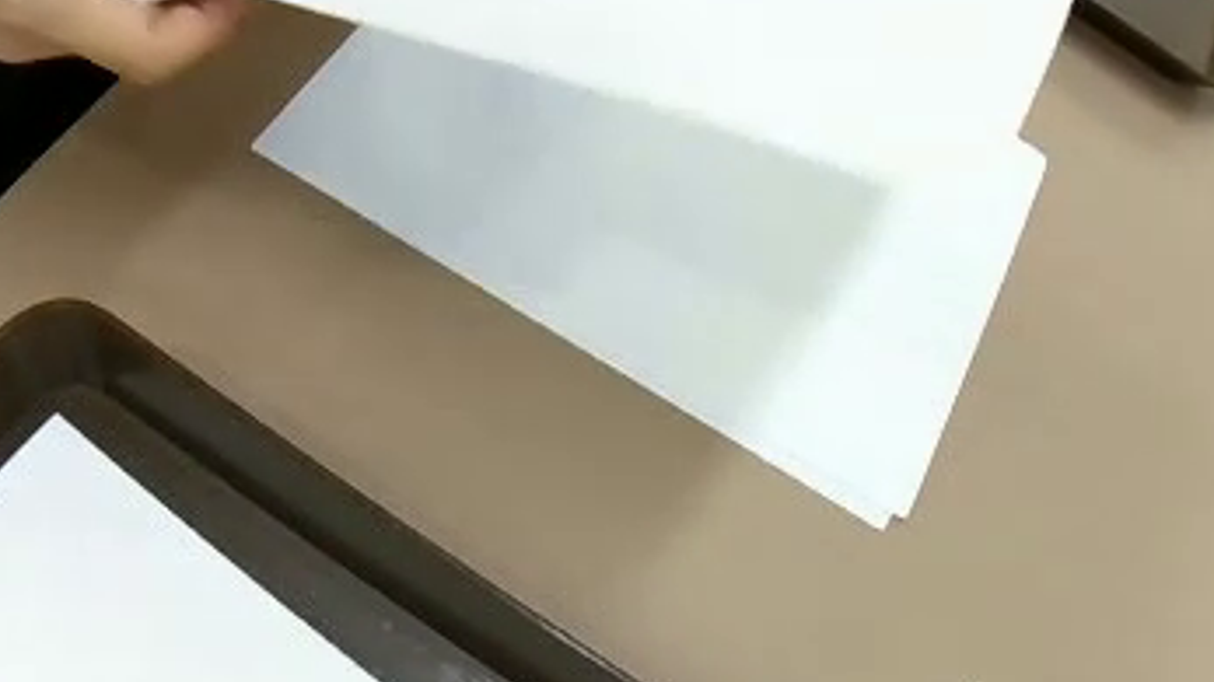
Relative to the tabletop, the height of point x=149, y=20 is 4.7 inches.
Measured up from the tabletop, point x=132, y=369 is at 0.7 inches.
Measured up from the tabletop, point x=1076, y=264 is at 0.0 inches.
